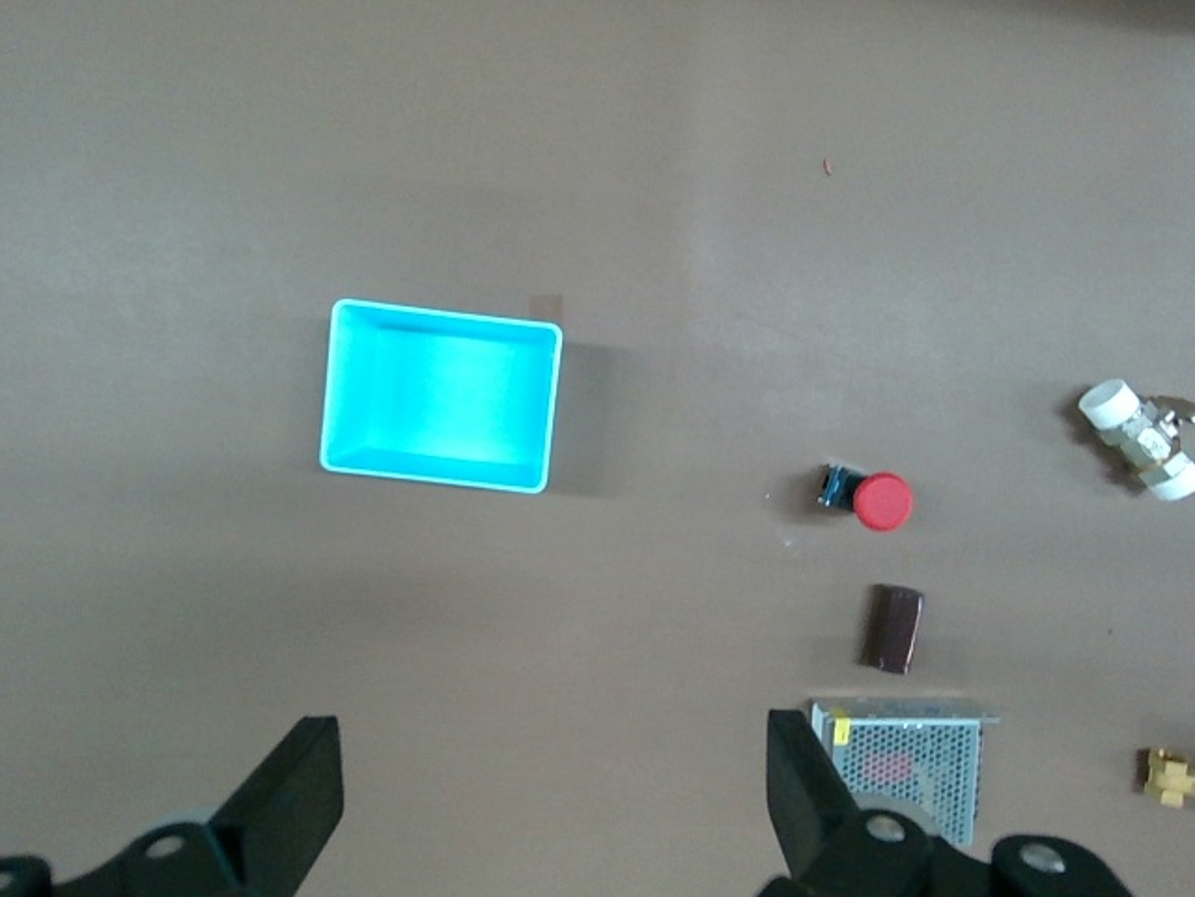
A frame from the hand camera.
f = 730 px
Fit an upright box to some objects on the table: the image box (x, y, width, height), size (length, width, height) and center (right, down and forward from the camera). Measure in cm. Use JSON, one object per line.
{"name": "blue plastic tray", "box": [319, 299, 243, 194], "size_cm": [14.8, 11.3, 5.0], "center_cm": [-10.4, -3.6, 50.1]}

